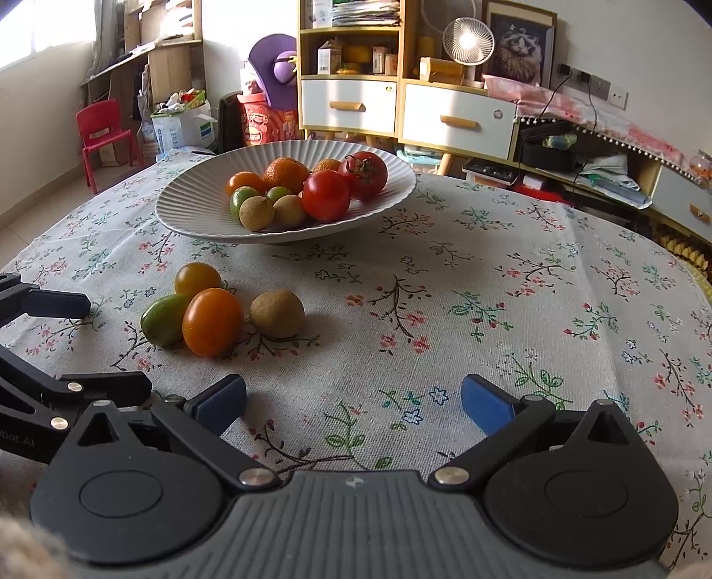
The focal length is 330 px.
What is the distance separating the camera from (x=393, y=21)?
29.41 inches

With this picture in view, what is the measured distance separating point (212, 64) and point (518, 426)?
1.973 meters

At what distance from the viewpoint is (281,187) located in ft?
0.817

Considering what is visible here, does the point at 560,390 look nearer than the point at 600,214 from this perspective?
Yes

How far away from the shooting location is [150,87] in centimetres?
118.6

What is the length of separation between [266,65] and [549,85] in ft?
3.530

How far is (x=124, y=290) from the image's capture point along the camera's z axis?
0.203m

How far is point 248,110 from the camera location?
1.157m

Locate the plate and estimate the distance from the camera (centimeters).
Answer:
[192, 209], 23.3 centimeters

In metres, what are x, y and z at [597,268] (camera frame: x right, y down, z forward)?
(0.207, -0.029, 0.223)

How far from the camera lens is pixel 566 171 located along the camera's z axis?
83.4 centimetres

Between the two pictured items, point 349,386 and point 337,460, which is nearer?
point 337,460

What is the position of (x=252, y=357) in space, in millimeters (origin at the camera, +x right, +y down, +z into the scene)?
(-51, 28, 161)

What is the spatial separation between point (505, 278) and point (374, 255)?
3.64 inches

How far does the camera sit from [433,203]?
296mm

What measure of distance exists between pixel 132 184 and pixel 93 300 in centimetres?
26.9

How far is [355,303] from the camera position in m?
0.188

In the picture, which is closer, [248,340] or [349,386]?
[349,386]
